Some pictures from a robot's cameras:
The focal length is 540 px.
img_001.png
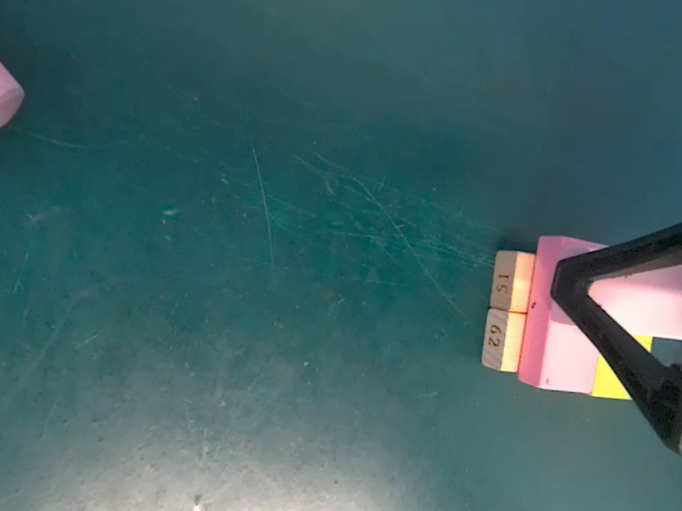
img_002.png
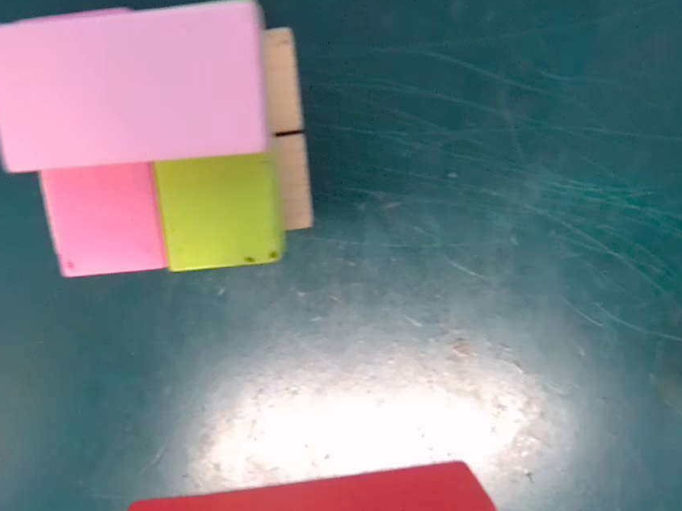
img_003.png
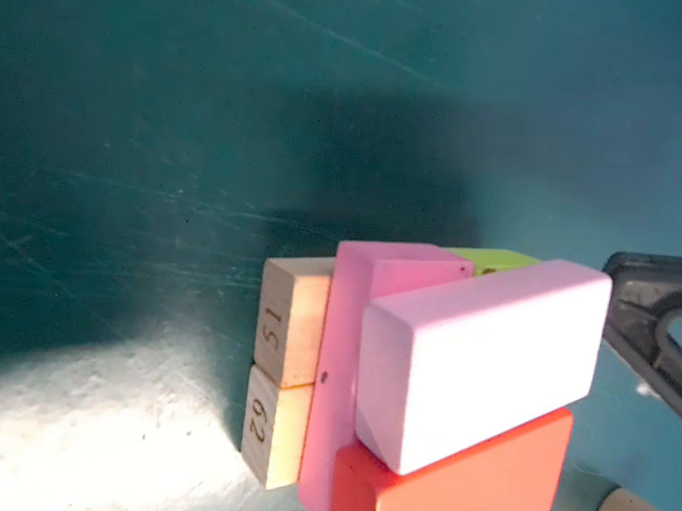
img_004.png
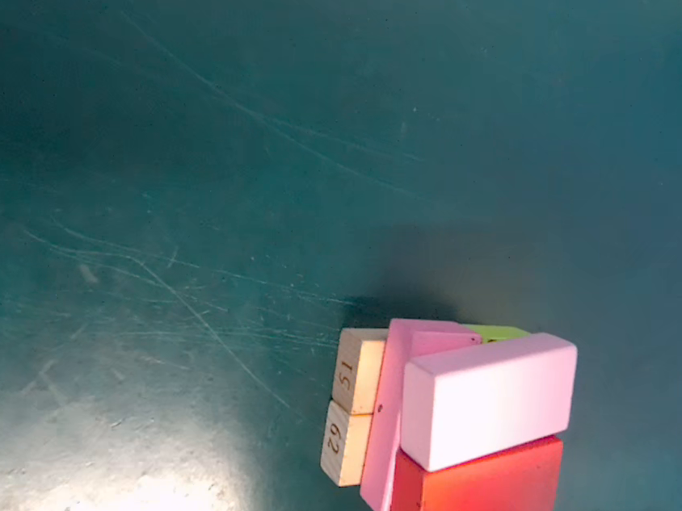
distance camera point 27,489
Maybe 5.9 inches.
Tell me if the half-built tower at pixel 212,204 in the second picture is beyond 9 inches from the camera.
No.
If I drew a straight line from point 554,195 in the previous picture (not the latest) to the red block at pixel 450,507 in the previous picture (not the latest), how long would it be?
About 4.2 inches apart.
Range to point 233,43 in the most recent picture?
About 6.1 inches.
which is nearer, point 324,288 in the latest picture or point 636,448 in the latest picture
It's point 324,288 in the latest picture.
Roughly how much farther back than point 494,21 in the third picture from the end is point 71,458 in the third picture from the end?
By about 1.3 inches.
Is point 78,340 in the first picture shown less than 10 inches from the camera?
Yes.
